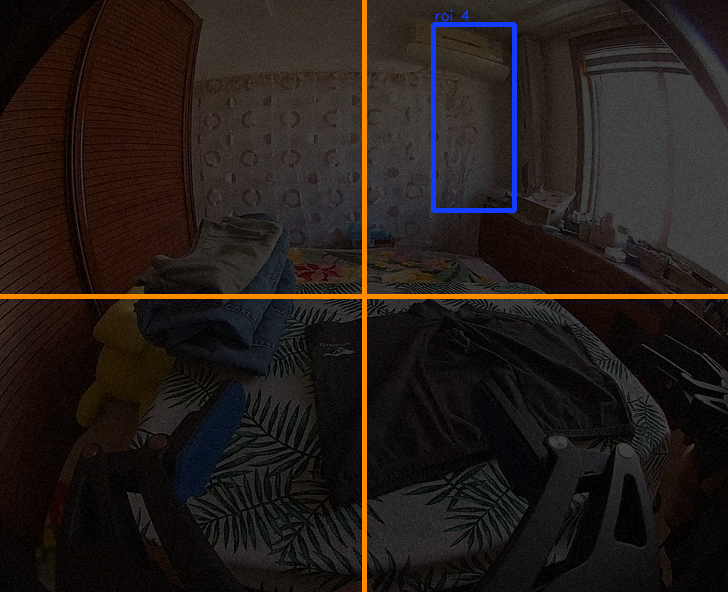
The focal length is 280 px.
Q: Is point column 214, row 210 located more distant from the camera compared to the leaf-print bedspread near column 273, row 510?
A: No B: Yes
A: B
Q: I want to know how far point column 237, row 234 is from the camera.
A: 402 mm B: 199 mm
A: A
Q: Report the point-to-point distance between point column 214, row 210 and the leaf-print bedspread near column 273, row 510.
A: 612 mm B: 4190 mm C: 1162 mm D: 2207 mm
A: D
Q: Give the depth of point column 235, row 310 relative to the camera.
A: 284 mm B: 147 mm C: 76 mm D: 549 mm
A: A
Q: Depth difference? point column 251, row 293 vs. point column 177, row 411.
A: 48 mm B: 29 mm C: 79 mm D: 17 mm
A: C
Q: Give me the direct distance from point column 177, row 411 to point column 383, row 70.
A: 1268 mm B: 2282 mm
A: B
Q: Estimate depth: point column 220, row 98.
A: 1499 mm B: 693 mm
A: A
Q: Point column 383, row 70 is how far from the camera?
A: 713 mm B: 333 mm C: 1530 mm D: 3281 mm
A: C
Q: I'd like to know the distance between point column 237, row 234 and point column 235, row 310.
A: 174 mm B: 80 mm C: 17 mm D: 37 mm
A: A
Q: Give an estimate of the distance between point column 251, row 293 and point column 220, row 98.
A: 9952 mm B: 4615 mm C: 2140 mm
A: C
